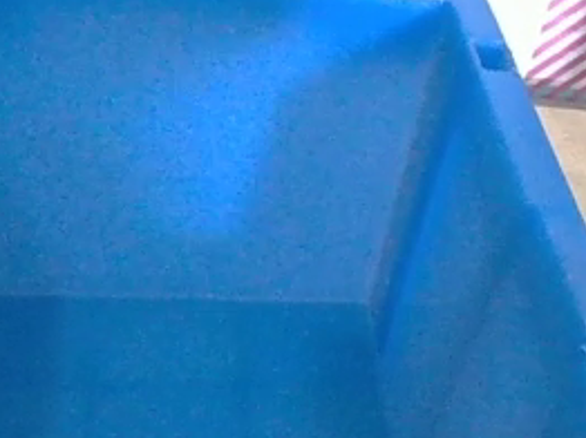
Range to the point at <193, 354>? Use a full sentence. The point at <193, 354> is at a depth of 26 centimetres.
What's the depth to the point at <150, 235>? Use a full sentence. Looking through the camera, the point at <150, 235> is about 26 centimetres away.
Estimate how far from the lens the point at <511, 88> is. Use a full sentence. The depth of the point at <511, 88> is 20 centimetres.
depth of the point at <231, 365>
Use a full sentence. The point at <231, 365> lies at roughly 26 centimetres from the camera.
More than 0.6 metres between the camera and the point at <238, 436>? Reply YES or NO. NO
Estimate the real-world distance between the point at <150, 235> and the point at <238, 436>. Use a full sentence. In the real scene, the point at <150, 235> and the point at <238, 436> are separated by 6 centimetres, point to point.
